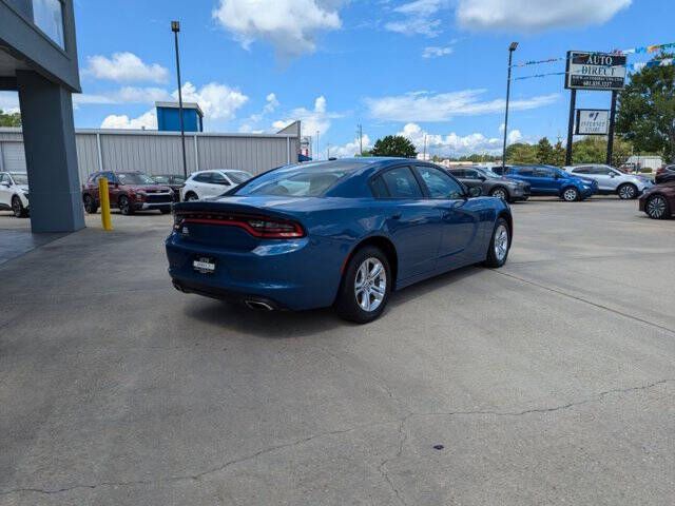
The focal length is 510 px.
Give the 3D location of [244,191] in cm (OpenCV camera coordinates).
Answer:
(-98, -65, 536)

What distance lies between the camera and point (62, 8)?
11945 millimetres

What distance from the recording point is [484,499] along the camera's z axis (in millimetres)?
2354

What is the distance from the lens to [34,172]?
1186 cm

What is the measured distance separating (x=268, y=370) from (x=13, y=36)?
819 centimetres

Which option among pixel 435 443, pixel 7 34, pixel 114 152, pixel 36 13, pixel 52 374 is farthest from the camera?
pixel 114 152

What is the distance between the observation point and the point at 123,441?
9.31ft

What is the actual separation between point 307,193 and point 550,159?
273 feet

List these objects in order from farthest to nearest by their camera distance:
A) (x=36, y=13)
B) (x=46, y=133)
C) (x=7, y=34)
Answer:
(x=46, y=133), (x=36, y=13), (x=7, y=34)

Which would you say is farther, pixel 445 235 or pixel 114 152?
pixel 114 152

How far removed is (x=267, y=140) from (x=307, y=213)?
26.6 m

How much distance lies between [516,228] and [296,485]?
11.3 meters

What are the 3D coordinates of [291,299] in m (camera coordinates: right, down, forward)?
(-0.38, 0.39, 4.20)

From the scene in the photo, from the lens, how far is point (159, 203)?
17734 mm

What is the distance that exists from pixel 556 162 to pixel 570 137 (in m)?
51.9

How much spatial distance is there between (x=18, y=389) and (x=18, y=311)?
2268mm

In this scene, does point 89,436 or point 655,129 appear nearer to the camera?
point 89,436

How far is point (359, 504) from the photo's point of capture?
2.32 meters

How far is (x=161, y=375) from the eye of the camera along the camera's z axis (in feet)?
12.1

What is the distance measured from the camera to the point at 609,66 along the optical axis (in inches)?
1201

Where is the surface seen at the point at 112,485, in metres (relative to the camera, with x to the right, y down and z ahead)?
(-1.08, 1.12, 2.45)

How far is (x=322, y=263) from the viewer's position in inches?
169

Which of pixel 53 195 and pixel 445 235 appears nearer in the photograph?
pixel 445 235
